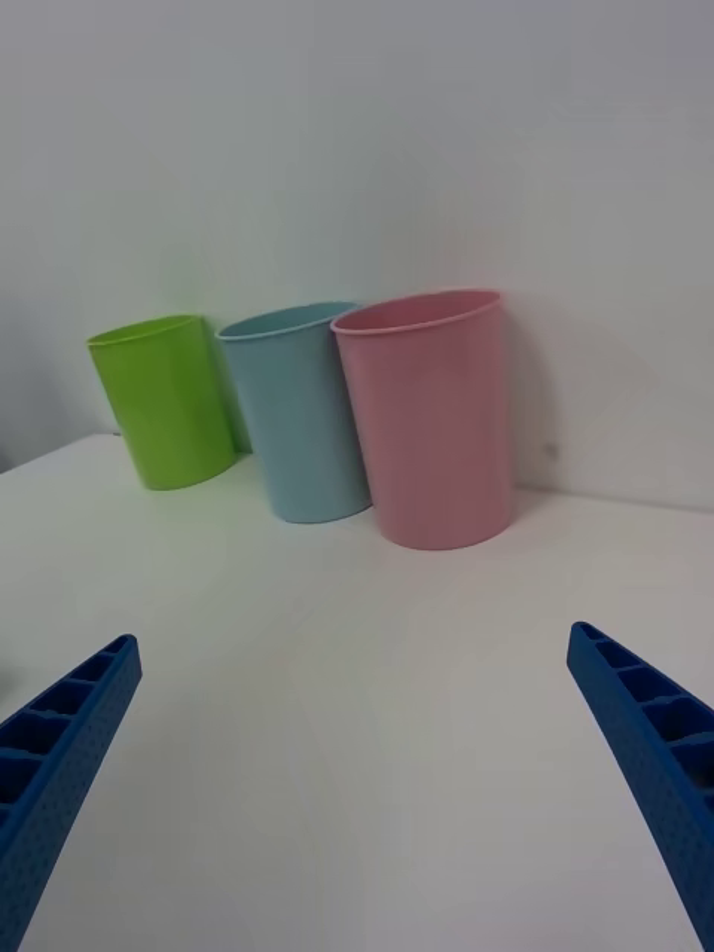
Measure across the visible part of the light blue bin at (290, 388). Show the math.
True size: about 25.1 cm
Edge pixels: (284, 309), (327, 521)
Apparent size = sqrt((327 - 284)^2 + (521 - 309)^2) = 216 px
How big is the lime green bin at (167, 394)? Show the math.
True size: about 25.0 cm
Edge pixels: (143, 321), (197, 482)
Apparent size = sqrt((197 - 143)^2 + (482 - 321)^2) = 170 px
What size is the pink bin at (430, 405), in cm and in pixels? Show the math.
True size: about 25.0 cm
Edge pixels: (413, 296), (455, 547)
Apparent size = sqrt((455 - 413)^2 + (547 - 296)^2) = 254 px
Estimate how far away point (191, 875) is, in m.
0.335
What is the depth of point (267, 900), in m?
0.316
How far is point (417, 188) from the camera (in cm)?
53.6
